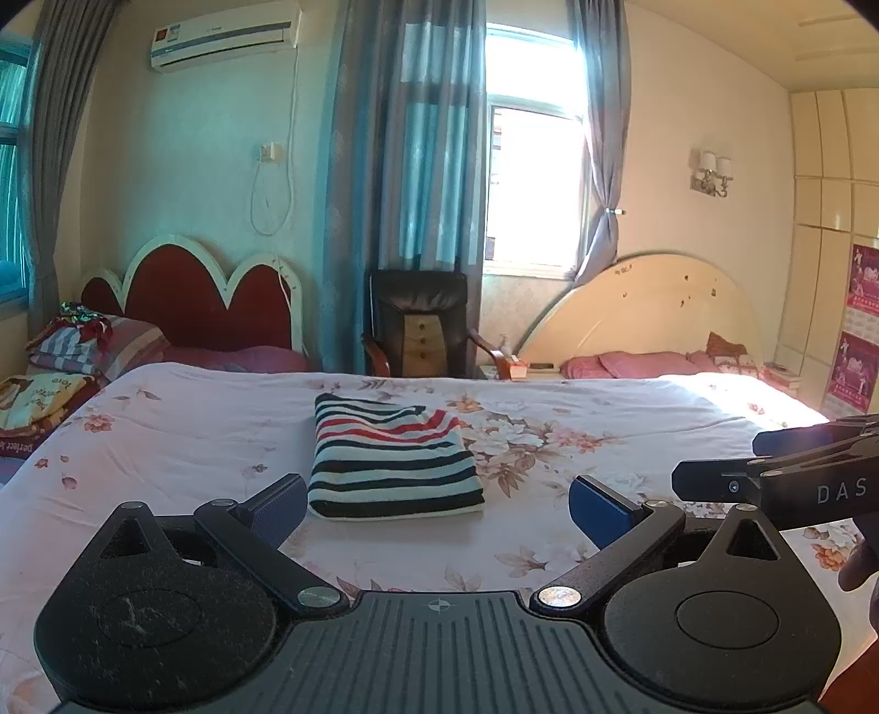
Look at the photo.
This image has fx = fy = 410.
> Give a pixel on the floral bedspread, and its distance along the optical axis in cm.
(x=165, y=440), 61.9 centimeters
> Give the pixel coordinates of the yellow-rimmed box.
Not in frame
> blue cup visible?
No
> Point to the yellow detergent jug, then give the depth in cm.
Not found
